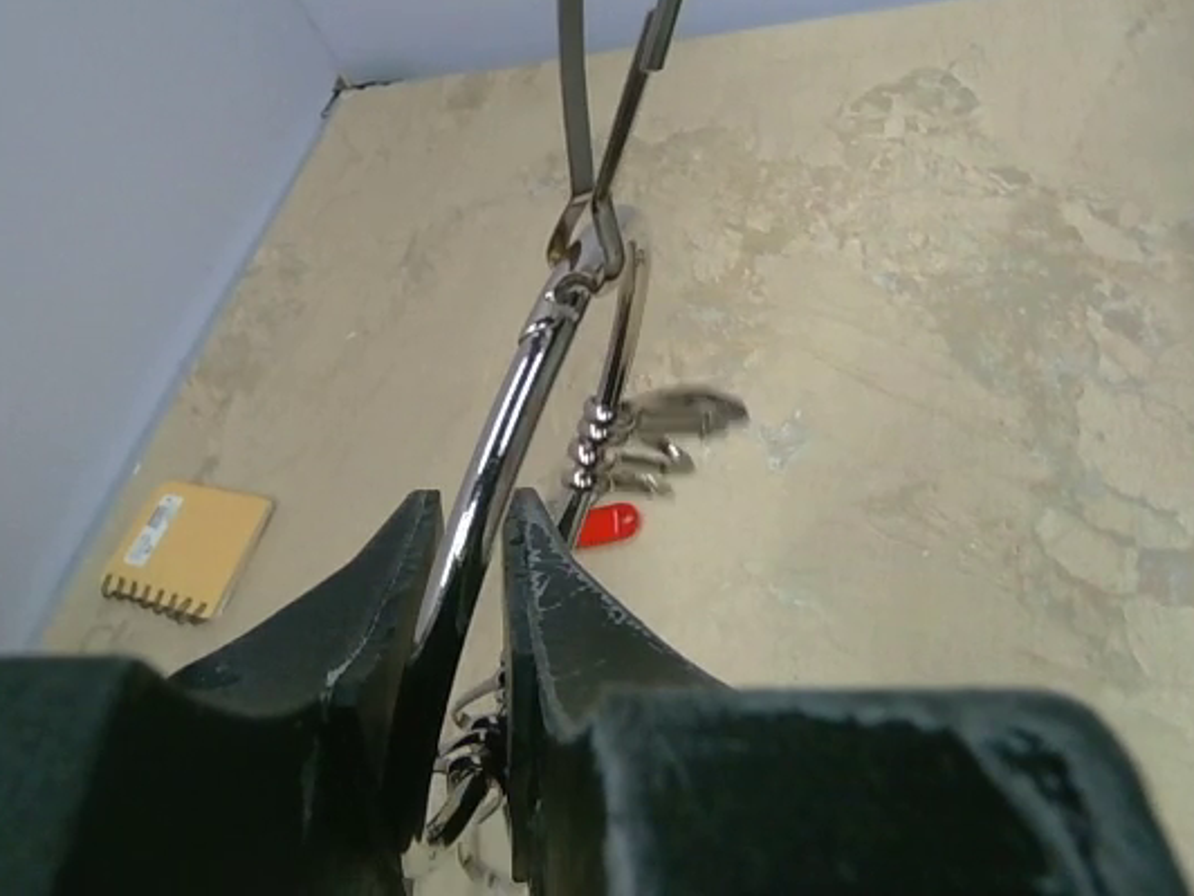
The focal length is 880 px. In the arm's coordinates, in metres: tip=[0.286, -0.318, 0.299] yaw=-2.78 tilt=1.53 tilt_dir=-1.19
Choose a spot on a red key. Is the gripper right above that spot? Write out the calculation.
Red key: pixel (611, 524)
Going straight down, the gripper lands at: (784, 836)
Gap right in the image ~ -0.058 m
Gap up in the image ~ 0.150 m
Image right, in the arm's axes = (cos(yaw), sin(yaw)) = (cos(-2.78), sin(-2.78)) = (-0.935, -0.354)
Image up, in the arm's axes = (-sin(yaw), cos(yaw)) = (0.354, -0.935)
Move = gap right * image right + gap up * image up = -0.058 * (-0.935, -0.354) + 0.150 * (0.354, -0.935) = (0.107, -0.120) m
New position = tip + move = (0.286, -0.318) + (0.107, -0.120) = (0.393, -0.438) m
Length of the move = sqrt(0.107**2 + (-0.120)**2) = 0.161 m
Lined up (within 0.02 m)? 0.161 >= 0.02, so no
